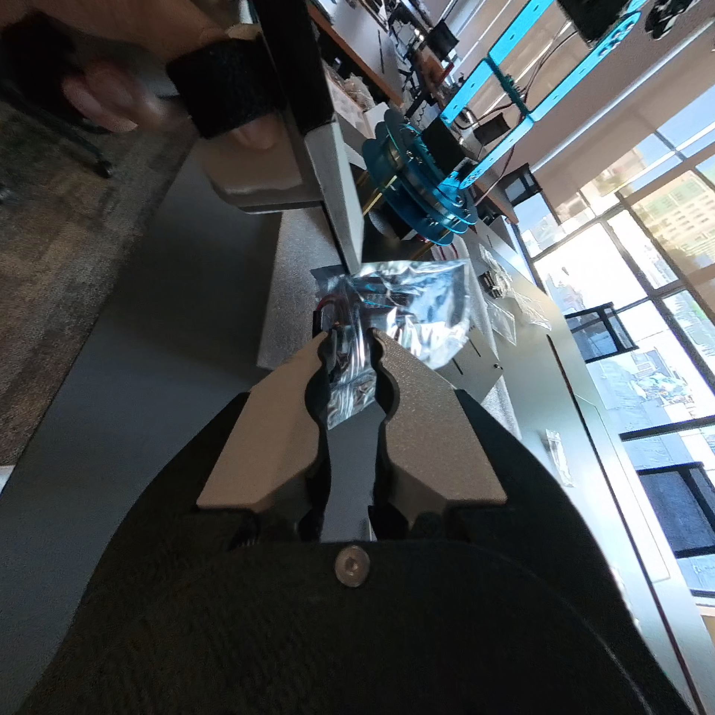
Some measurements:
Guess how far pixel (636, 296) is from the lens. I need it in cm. About 309.1 centimeters.
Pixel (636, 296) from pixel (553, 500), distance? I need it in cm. Straight line: 419.5 centimeters.
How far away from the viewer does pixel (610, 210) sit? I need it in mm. Estimated at 3495 millimeters.
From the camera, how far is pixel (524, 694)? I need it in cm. 3.8 centimeters.
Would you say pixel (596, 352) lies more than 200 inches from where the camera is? Nope
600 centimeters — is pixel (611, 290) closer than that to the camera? Yep
